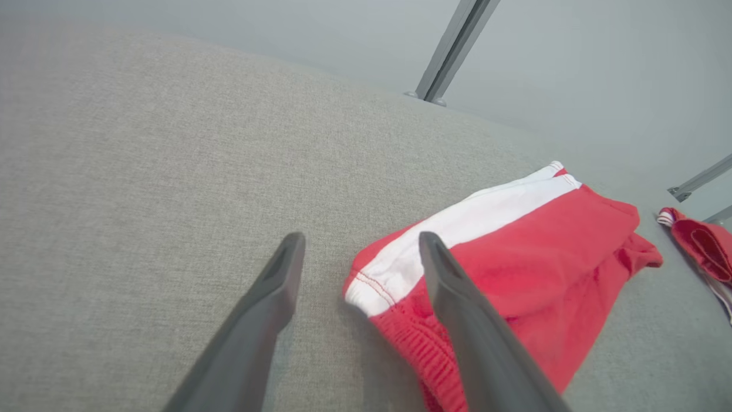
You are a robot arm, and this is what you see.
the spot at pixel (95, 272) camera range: 13.9 centimeters
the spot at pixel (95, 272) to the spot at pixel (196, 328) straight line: 5.9 centimeters
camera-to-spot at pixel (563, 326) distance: 18.7 centimeters
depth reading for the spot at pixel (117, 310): 13.2 centimeters
